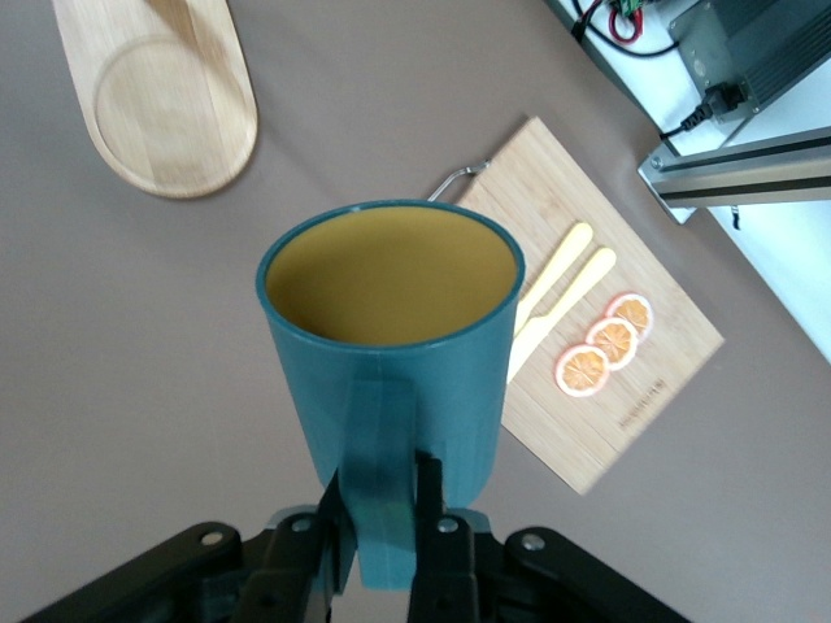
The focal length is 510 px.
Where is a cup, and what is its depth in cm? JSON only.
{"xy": [387, 297], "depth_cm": 18.7}
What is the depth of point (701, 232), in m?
0.549
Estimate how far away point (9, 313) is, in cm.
43.0
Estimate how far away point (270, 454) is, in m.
0.497
